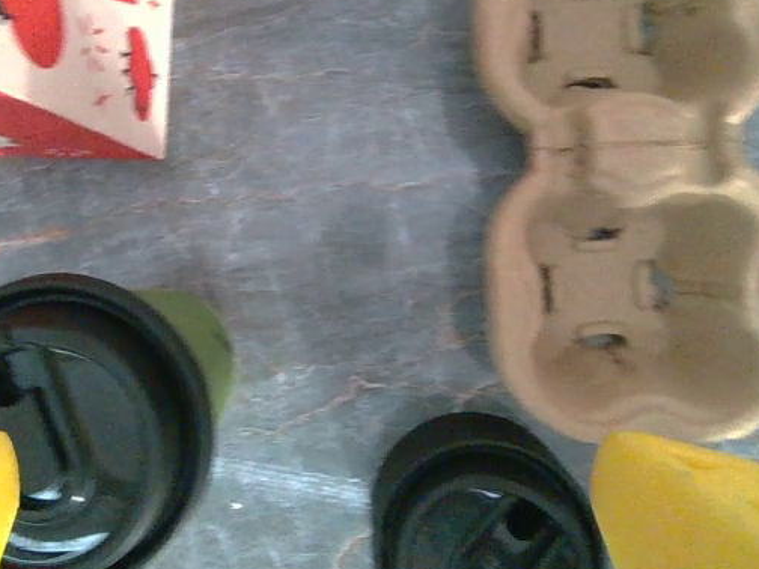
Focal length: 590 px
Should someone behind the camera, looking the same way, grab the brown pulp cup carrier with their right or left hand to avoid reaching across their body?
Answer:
right
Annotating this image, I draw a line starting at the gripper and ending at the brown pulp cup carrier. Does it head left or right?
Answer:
right
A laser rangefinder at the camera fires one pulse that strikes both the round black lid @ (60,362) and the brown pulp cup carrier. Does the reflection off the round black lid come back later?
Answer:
no
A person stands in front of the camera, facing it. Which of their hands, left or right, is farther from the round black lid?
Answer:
left
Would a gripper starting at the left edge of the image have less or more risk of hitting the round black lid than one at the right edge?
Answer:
more
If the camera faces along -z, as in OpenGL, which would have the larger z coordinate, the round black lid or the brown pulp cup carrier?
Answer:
the round black lid
